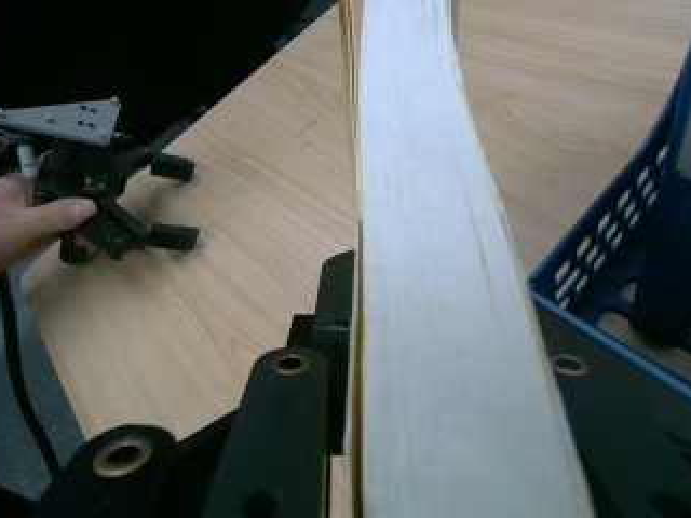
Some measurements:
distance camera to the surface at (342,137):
0.439m.
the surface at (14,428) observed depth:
1.246m.
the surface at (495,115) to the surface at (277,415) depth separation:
0.318m.
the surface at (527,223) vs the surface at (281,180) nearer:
The surface at (527,223).
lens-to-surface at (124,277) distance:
0.440m.
